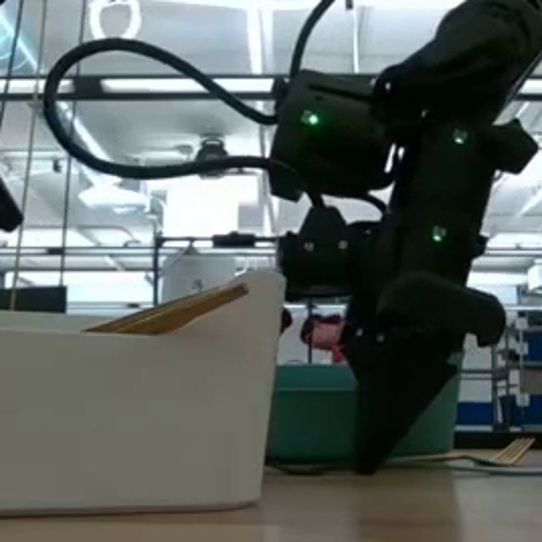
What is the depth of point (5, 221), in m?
0.32
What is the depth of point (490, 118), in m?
0.40
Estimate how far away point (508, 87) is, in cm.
37.3
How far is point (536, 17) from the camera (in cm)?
38.0
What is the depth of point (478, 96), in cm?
37.9
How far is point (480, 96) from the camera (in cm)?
37.9
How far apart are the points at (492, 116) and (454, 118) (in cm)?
2.2
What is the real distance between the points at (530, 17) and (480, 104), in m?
0.06
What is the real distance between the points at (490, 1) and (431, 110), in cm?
6.6
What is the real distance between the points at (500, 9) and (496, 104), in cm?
5.4
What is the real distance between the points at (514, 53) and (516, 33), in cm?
1.4
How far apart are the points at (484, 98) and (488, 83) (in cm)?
0.8
